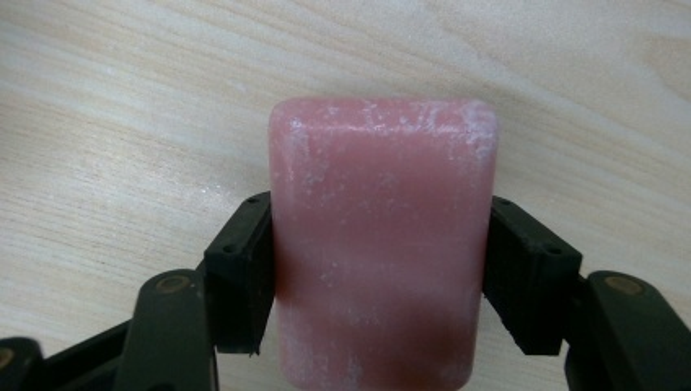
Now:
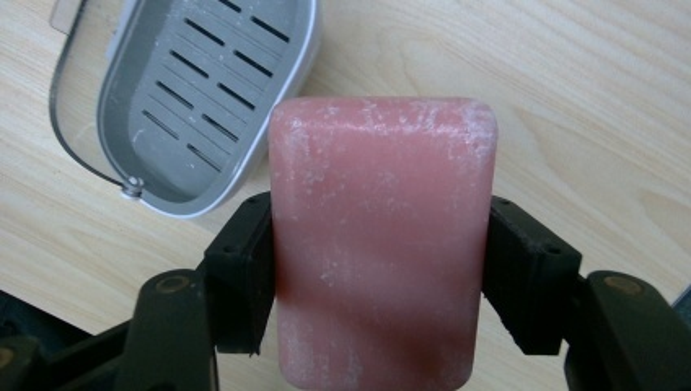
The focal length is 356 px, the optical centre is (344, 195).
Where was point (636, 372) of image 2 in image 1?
on the gripper
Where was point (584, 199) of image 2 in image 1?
[526, 82]
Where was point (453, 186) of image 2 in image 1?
moved
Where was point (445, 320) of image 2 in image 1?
moved
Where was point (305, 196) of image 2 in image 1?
moved
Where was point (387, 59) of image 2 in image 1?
out of view
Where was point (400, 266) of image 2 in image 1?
moved
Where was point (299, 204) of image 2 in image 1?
moved
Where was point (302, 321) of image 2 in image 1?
moved
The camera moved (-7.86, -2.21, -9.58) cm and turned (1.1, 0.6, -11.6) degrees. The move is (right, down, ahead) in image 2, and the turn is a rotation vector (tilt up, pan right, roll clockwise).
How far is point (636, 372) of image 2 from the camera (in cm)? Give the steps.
Same point in image 1: it moves with the camera, so can't triangulate
Estimated depth ~ 4.8 cm
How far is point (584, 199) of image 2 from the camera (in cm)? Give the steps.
Same point in image 1: (526, 82)
Lens distortion: small
Without the rotation = (526, 82) rotated by (-1.1, -0.6, 11.6) degrees = (539, 128)
Shift in y = 128 - 199 = -71 px
Pixels from centre = 128 - 195 = -67 px
Depth = (focal length * move down - pixels from centre * move ahead) / shift = (356 * (-2.21) - (-67) * (-9.58)) / (-71) = (-786.76 - 641.86) / (-71) = -1428.62 / (-71) = 20.1 cm
